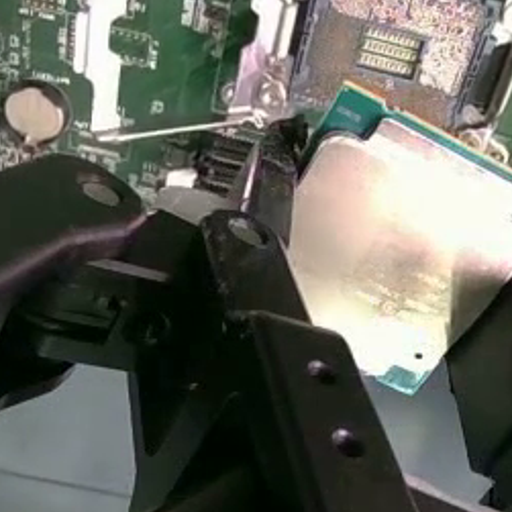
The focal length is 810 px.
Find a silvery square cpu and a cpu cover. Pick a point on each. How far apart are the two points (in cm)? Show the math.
Silvery square cpu: pixel (413, 251), depth ≈ 14.4 cm
Cpu cover: pixel (178, 31), depth ≈ 26.5 cm
Offset in the image plane ≈ 10.2 cm
Depth offset = 26.5 − 14.4 = 12.1 cm
Distance = √(offset in the image plane² + depth offset²) = √(10.2² + 12.1²) = 15.8 cm
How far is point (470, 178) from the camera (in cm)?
14.2
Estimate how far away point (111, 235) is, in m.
0.102
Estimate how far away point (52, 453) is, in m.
0.223
